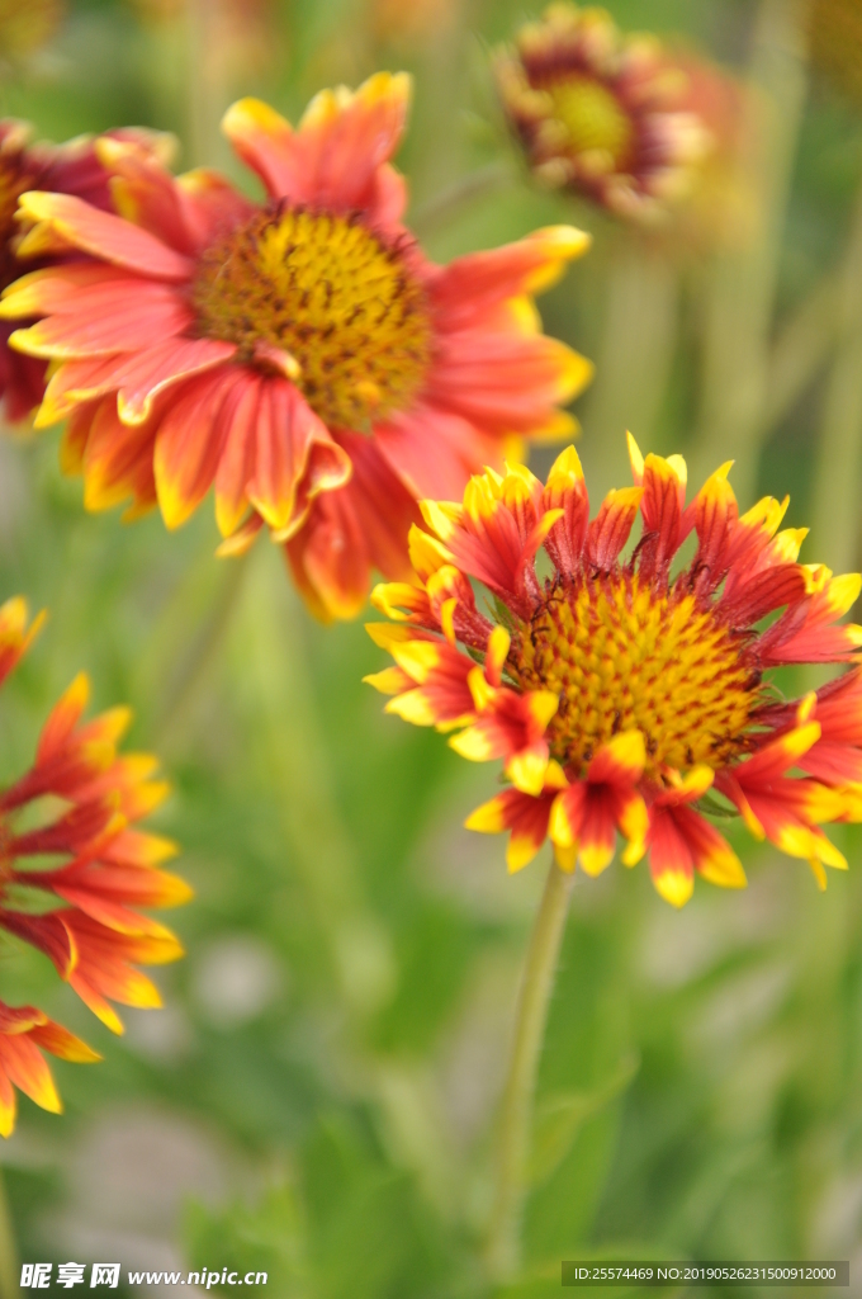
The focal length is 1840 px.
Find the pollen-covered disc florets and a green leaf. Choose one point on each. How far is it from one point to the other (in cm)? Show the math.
Pollen-covered disc florets: pixel (636, 671), depth: about 18.5 cm
Green leaf: pixel (572, 1119), depth: about 20.2 cm
Offset in the image plane: about 4.9 cm
Depth offset = 20.2 - 18.5 = 1.7 cm
Distance = sqrt(offset in the image plane^2 + depth offset^2) = sqrt(4.9^2 + 1.7^2) = 5.2 cm
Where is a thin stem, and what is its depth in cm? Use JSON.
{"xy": [527, 1072], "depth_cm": 19.3}
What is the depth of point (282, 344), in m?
0.200
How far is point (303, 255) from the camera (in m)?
0.203
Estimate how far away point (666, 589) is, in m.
0.193
